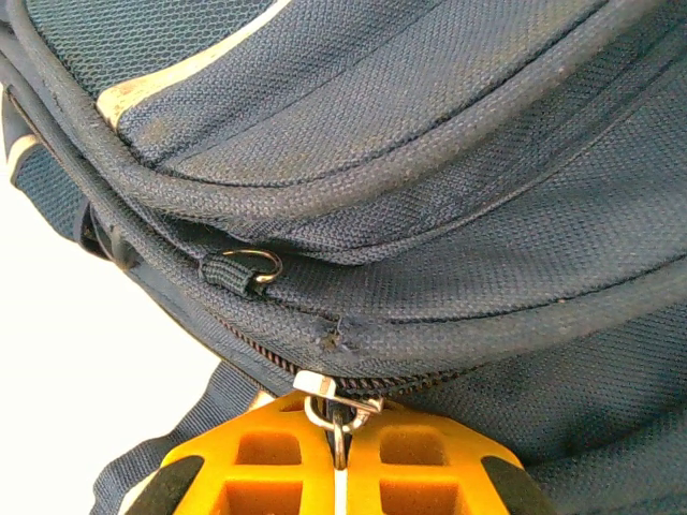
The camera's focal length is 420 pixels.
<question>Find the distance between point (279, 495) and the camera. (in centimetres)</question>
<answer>That's 6.0 cm.</answer>
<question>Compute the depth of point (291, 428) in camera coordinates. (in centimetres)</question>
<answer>Looks like 7.3 cm.</answer>
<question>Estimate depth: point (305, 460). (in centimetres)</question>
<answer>The depth is 6.4 cm.</answer>
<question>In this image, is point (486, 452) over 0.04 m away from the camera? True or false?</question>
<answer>True</answer>
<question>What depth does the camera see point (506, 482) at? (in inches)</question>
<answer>Maybe 2.2 in.</answer>
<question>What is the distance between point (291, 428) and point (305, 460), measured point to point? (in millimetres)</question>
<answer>Roughly 10 mm in a straight line.</answer>
